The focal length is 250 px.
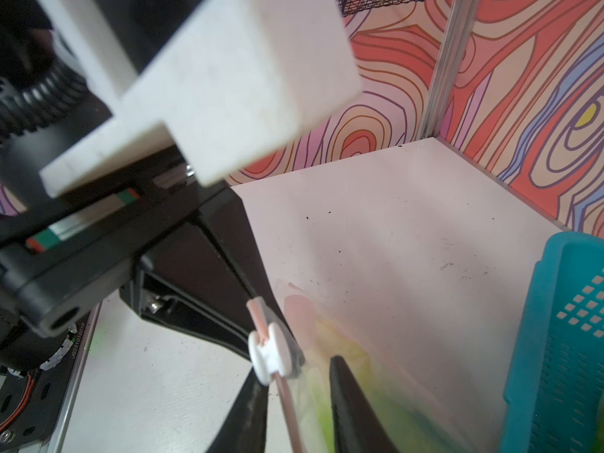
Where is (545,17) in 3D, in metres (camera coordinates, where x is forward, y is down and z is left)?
(0.403, -0.305, -0.381)

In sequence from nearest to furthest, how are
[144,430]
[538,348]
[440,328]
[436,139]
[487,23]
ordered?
[538,348] < [144,430] < [440,328] < [487,23] < [436,139]

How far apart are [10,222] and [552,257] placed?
0.375 m

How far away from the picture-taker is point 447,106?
1.993 feet

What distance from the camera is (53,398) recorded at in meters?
0.279

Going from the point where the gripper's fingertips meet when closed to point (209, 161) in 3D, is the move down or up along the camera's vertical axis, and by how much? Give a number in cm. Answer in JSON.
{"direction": "up", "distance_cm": 6.3}

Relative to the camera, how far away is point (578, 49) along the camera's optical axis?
0.376m

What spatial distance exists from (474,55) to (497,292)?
45.2cm

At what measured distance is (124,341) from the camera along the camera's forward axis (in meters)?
0.325

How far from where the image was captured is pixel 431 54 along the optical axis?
0.551 meters

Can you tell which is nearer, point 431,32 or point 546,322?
point 546,322

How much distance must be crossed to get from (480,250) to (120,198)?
0.454 m

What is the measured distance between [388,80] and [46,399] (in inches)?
28.78

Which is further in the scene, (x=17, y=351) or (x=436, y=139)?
(x=436, y=139)

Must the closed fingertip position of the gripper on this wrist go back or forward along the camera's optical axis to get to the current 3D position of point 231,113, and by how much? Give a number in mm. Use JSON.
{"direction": "back", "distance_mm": 48}

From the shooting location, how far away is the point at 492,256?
38.3cm

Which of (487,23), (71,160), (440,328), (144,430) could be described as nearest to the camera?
(71,160)

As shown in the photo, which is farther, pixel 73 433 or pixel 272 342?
pixel 73 433

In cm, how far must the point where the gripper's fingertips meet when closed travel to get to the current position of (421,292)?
30.4

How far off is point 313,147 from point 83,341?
1.739ft

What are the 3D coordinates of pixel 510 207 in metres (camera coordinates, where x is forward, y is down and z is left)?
(0.448, -0.030, -0.363)

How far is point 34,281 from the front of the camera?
6.9cm

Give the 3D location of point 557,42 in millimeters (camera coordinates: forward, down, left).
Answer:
(396, -264, -392)

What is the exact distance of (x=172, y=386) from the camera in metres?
0.288

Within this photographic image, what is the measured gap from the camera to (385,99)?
0.586 metres

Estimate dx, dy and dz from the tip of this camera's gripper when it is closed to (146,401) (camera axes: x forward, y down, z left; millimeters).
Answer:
(183, 131, 172)

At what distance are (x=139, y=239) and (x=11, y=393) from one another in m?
0.375
